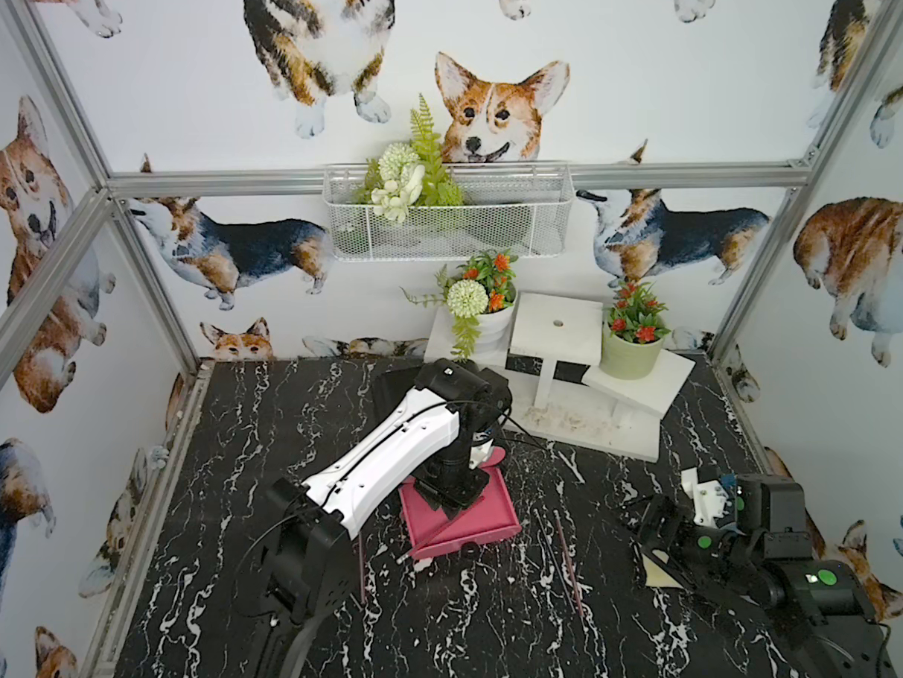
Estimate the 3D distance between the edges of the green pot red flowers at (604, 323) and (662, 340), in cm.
9.6
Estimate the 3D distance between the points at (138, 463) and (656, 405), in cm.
95.3
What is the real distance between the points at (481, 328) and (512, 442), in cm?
28.4
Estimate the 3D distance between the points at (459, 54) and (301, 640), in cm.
82.3
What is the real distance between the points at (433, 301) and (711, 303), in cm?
62.7
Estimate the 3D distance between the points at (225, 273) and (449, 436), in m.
0.71
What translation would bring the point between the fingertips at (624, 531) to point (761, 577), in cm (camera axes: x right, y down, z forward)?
6.2, -0.2, -21.3
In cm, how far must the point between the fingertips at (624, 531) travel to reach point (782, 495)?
22.9
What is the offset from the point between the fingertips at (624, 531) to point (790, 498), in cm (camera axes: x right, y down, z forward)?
10.6, -7.8, -19.0
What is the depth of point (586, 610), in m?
0.88
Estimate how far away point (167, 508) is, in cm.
101.1
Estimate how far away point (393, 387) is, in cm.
96.2
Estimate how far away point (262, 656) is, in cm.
59.6
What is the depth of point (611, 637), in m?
0.86
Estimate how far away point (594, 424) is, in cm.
110.4
